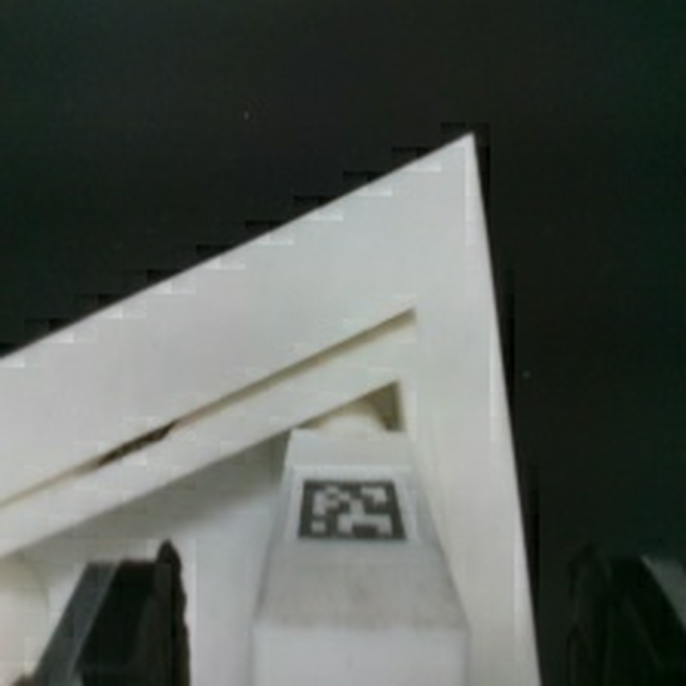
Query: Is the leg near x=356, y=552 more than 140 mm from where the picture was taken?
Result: No.
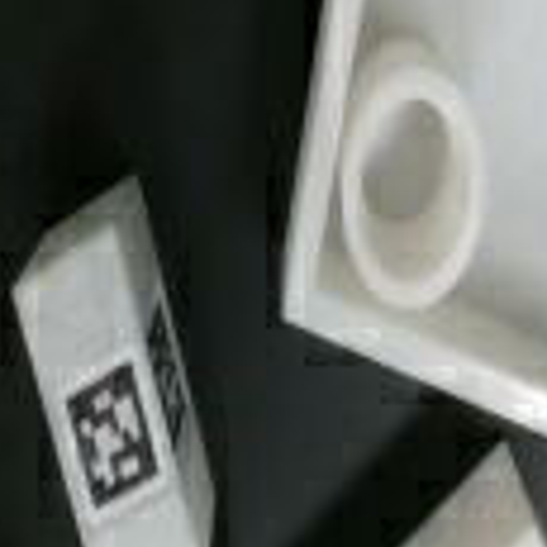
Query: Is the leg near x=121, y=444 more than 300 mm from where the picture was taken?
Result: No.
